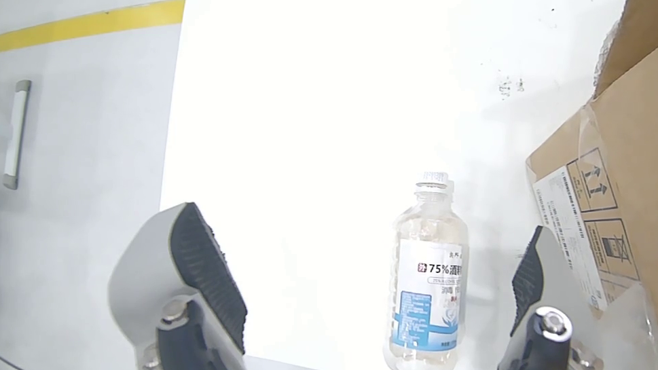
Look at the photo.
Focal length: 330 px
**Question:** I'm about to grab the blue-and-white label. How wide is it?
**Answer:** 5.4 cm.

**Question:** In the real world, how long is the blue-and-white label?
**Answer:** 8.9 cm.

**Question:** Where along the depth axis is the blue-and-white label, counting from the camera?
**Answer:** 26.9 cm.

